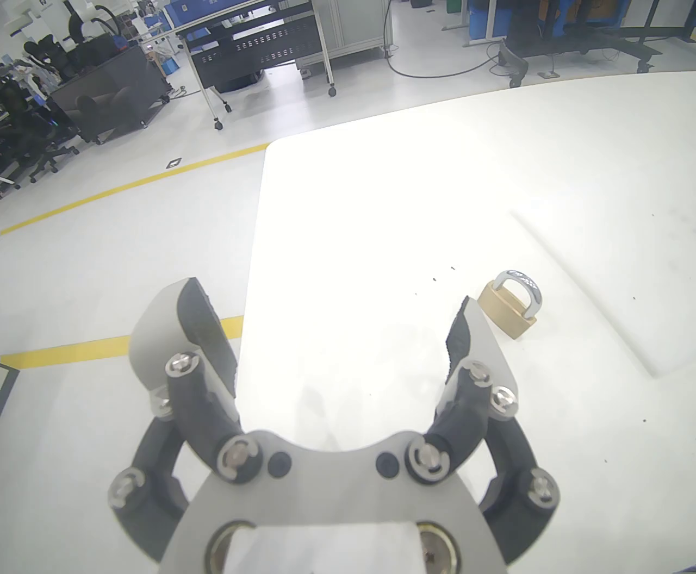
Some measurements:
Judging by eye, the padlock seen at column 508, row 306 is 203 millimetres from the camera.
Taking depth into account, the padlock seen at column 508, row 306 and pixel column 292, row 307 are 199 millimetres apart.
The picture puts pixel column 283, row 363 at a depth of 247 millimetres.
Along the camera's viewing axis, pixel column 404, row 86 is 2143 millimetres out.
From where the picture was taken, the white mat seen at column 599, row 273 is about 226 millimetres away.
Pixel column 125, row 199 and pixel column 66, row 410 differ in depth, and the closer of them is pixel column 66, row 410.
The distance between the camera and pixel column 312, row 231 comes out to 333 millimetres.
The white mat seen at column 599, row 273 lies at a distance from pixel column 283, row 363 of about 307 millimetres.
